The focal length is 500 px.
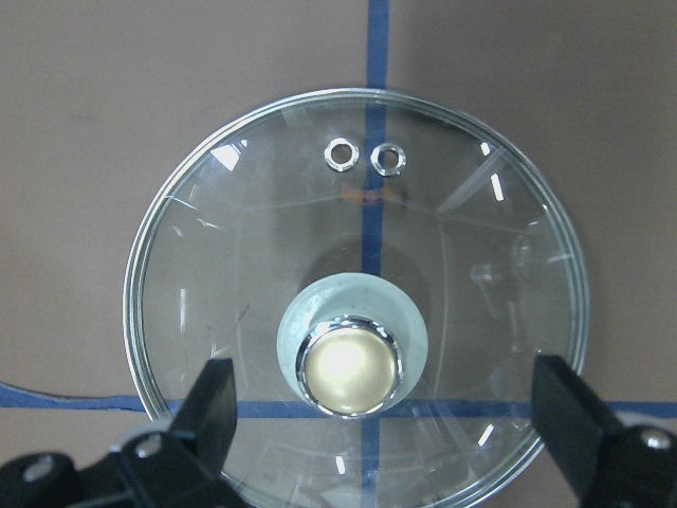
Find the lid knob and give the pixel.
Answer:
(350,363)

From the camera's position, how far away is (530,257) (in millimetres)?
274

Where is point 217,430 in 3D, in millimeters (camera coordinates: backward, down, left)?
(-125, 45, 33)

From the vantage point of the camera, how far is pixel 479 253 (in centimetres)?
27.4

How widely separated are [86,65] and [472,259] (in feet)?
0.756

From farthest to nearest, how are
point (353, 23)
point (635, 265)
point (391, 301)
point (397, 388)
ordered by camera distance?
point (635, 265) → point (353, 23) → point (391, 301) → point (397, 388)

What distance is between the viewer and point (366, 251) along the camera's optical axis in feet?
0.899

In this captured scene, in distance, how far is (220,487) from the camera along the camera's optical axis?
80 mm

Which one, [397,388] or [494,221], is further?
[494,221]

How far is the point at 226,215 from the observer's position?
0.273m

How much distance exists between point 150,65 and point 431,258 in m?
0.181

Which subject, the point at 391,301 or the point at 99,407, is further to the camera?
the point at 99,407

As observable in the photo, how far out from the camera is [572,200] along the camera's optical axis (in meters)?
0.268

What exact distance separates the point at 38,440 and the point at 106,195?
15.7 centimetres

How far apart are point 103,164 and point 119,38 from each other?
0.216 ft

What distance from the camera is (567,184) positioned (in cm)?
26.6

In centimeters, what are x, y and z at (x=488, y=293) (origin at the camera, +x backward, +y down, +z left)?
(-27.8, 2.3, -7.9)

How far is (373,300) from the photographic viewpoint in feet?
0.718
